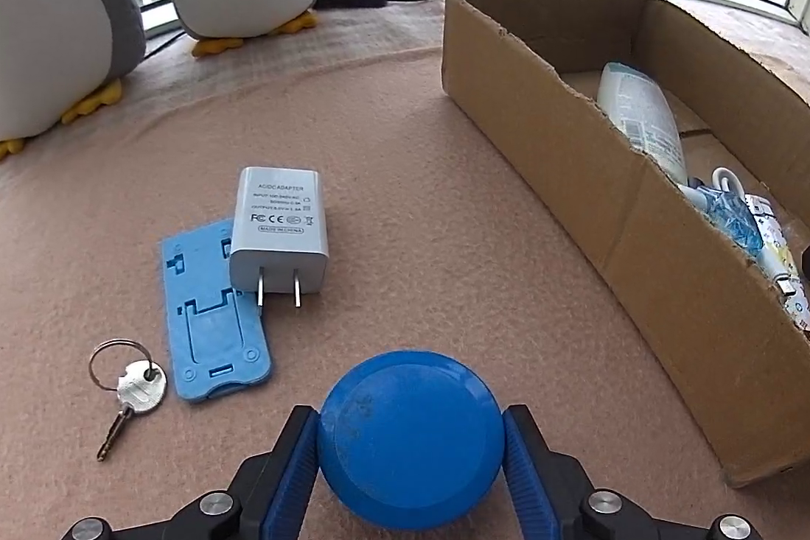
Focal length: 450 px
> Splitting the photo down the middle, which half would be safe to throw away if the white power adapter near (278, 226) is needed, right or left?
Right
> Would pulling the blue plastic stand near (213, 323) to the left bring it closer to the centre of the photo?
No
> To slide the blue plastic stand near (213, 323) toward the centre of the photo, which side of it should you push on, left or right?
Left
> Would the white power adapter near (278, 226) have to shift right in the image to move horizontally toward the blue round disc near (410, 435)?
Yes
